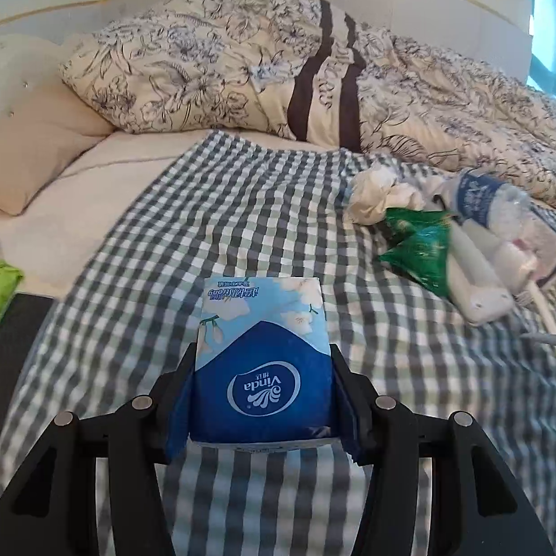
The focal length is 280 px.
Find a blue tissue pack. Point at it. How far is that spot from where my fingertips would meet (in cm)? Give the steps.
Where the fingertips would meet: pixel (262, 352), depth ≈ 13.1 cm
Blue tissue pack: pixel (262, 393), depth ≈ 8.8 cm
Ahead = object depth − fingertip depth = 8.8 − 13.1 = -4.3 cm
Right of the fingertips ≈ 0.0 cm
Down from the fingertips ≈ 0.3 cm
Straight-line distance = √(ahead² + right² + down²) = √((-4.3)² + 0.0² + 0.3²) = 4.3 cm
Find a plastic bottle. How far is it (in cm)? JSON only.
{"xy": [471, 196], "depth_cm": 22.9}
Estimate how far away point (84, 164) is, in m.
0.40
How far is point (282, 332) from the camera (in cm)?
10.2
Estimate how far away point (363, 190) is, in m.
0.23
